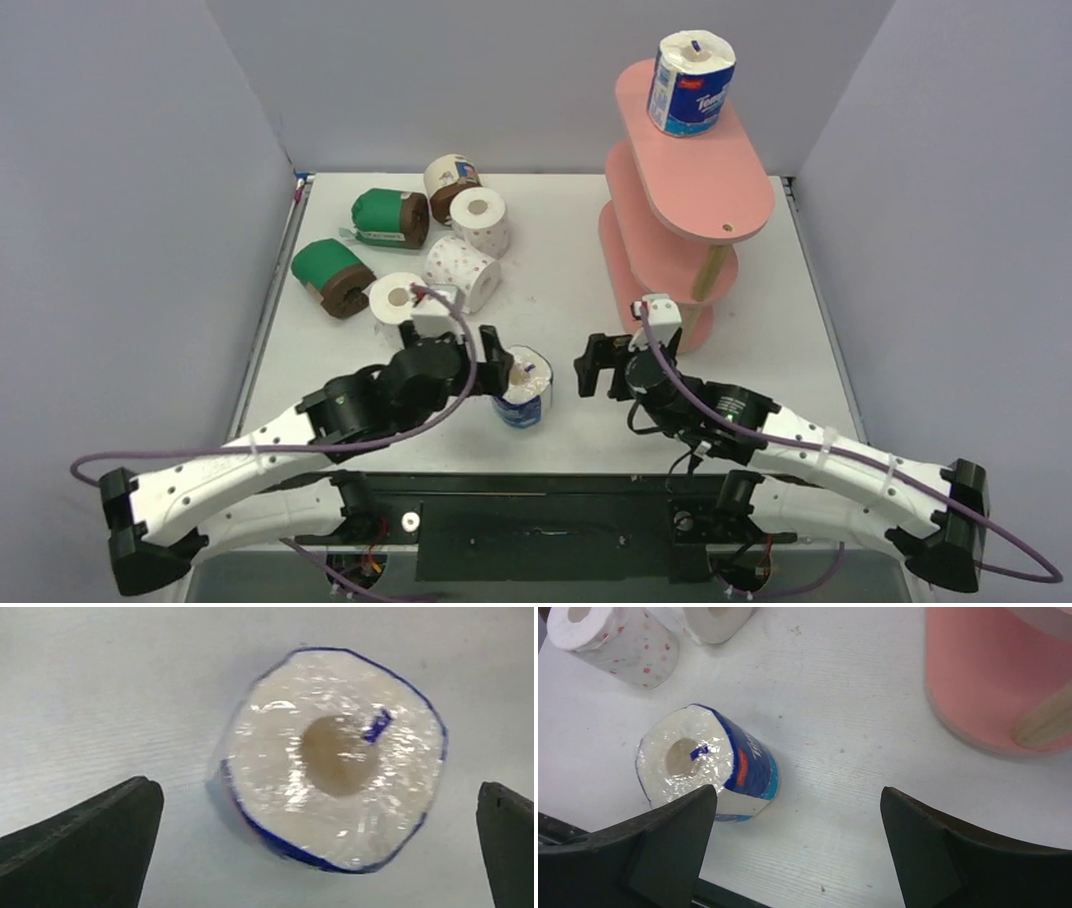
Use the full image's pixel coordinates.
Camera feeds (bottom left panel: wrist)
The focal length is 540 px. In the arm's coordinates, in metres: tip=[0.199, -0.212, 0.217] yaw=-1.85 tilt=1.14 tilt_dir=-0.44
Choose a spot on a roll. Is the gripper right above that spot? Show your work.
Roll: pixel (333, 755)
Spot straight below the gripper: (251, 815)
Error right in the image ~ 0.037 m
Error up in the image ~ 0.029 m
Image right, in the arm's axes = (cos(yaw), sin(yaw)) = (cos(-1.85), sin(-1.85)) = (-0.276, -0.961)
Image up, in the arm's axes = (-sin(yaw), cos(yaw)) = (0.961, -0.276)
Move = error right * image right + error up * image up = 0.037 * (-0.276, -0.961) + 0.029 * (0.961, -0.276) = (0.018, -0.044) m
New position = tip + move = (0.199, -0.212) + (0.018, -0.044) = (0.217, -0.256) m
Distance to move = sqrt(0.018**2 + (-0.044)**2) = 0.048 m
Lined up (within 0.02 m)? 0.048 >= 0.02, so no
